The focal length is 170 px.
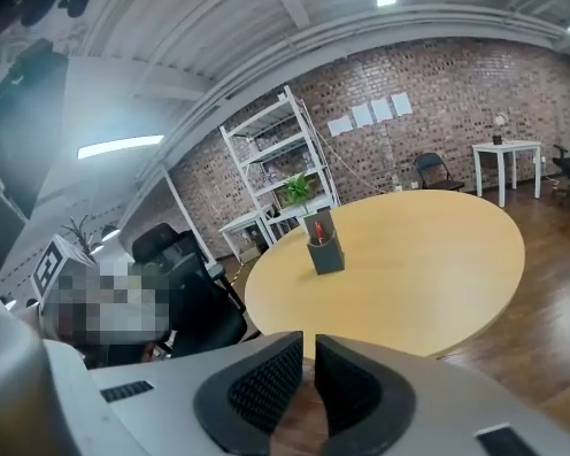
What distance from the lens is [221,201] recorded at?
325.2 cm

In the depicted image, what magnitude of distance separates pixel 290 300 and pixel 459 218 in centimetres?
56.4

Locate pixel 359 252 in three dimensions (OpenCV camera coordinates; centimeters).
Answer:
(22.0, 7.0, 48.1)

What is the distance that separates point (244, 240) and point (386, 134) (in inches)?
113.11

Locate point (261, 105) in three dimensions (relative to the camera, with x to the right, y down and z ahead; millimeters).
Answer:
(-387, -1803, 2342)

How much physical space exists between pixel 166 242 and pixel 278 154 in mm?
1919

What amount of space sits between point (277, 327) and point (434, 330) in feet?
1.005

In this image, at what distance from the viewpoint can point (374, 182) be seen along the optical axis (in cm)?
213.6

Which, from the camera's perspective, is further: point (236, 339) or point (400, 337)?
point (236, 339)

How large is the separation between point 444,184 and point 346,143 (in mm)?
1331

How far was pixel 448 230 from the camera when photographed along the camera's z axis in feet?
1.166

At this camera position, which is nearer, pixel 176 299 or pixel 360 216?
pixel 360 216

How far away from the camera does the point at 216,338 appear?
771mm

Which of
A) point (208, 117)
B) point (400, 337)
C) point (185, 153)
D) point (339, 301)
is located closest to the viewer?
point (400, 337)

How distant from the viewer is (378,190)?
7.037ft

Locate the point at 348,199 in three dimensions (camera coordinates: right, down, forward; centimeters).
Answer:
(89.0, -42.3, 234.5)

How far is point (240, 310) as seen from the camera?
1023mm

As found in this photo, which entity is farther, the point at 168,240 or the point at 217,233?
the point at 217,233

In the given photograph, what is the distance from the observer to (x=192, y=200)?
11.466ft

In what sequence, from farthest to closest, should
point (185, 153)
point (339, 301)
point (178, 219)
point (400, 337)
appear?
point (178, 219), point (185, 153), point (339, 301), point (400, 337)

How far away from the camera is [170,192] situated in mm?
3558

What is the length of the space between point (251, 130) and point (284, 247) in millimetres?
2001

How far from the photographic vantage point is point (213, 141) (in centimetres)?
285.1
